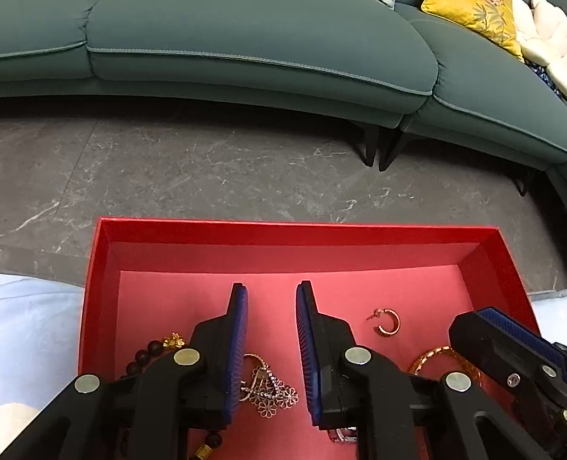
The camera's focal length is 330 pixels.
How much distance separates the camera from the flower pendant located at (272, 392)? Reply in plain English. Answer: Maybe 15.1 cm.
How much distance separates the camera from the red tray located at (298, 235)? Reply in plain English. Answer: Maybe 15.9 cm.
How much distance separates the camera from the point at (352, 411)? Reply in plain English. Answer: Maybe 6.7 cm.
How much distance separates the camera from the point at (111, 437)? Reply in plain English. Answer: Maybe 5.9 cm.
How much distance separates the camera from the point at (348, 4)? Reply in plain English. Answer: Maybe 57.2 cm.
